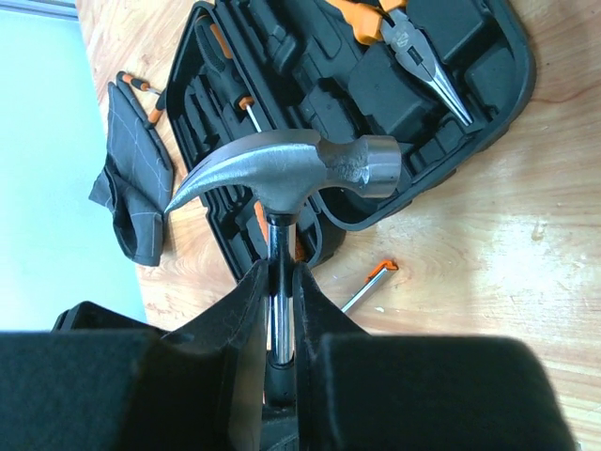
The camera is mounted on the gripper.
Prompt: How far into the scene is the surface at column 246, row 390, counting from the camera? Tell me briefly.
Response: About 2.4 inches.

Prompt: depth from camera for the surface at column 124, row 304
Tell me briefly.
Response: Looks like 30.1 inches.

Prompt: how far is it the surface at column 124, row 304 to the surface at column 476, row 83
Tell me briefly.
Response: Just about 30.7 inches.

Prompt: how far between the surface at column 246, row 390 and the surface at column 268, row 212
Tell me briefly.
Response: Roughly 2.8 inches.

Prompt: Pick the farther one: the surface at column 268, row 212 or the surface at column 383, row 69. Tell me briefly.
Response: The surface at column 383, row 69 lies farther out.

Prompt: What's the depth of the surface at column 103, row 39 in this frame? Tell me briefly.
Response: Somewhere near 24.8 inches.

